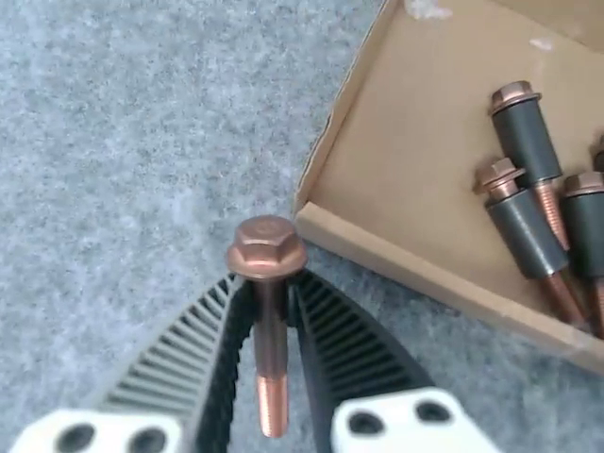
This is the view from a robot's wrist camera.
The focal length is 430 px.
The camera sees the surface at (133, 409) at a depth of 7.6 centimetres.
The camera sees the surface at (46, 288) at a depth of 16.3 centimetres.
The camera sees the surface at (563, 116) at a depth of 20.1 centimetres.
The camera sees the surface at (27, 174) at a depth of 17.2 centimetres.
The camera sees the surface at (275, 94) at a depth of 19.0 centimetres.
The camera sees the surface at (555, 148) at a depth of 19.7 centimetres.
